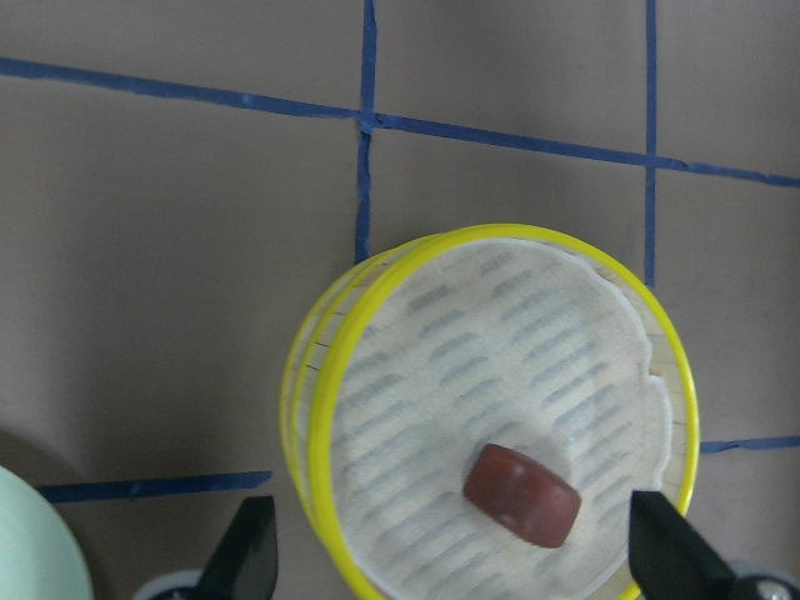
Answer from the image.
How far left or right should I steer the arm to line up with the pale green round plate at pixel [43, 568]?
A: 21.9 cm to the left
B: 21.9 cm to the right
A
what is distance of the pale green round plate at pixel [43, 568] to the camera
A: 21.2 cm
B: 32.8 cm
B
